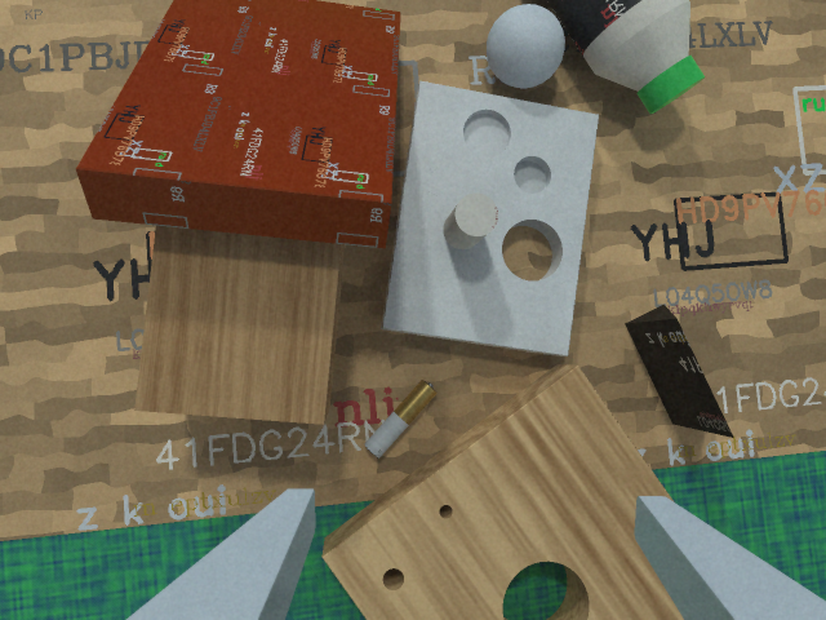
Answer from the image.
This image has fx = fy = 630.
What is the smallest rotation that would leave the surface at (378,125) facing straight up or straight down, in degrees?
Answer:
36 degrees.
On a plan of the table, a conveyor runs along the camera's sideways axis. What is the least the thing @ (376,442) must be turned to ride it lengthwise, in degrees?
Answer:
48 degrees.
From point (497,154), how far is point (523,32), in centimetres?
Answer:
6 cm.
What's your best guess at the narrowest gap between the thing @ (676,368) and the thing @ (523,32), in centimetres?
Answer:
13 cm.
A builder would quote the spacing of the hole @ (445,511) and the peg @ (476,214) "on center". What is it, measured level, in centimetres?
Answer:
14 cm.
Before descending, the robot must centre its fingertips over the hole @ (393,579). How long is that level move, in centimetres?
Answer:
7 cm.
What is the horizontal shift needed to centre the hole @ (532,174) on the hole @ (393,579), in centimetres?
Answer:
21 cm.
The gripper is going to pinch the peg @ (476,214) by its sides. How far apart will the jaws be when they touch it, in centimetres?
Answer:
2 cm.
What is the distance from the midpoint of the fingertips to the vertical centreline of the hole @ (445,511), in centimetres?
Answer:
4 cm.
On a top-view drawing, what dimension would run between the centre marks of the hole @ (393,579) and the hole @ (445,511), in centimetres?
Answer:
4 cm.
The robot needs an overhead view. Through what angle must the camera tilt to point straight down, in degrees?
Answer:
7 degrees.
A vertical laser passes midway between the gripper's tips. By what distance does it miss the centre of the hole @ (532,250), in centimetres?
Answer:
11 cm.
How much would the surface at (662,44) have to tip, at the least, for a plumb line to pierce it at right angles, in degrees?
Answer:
35 degrees.
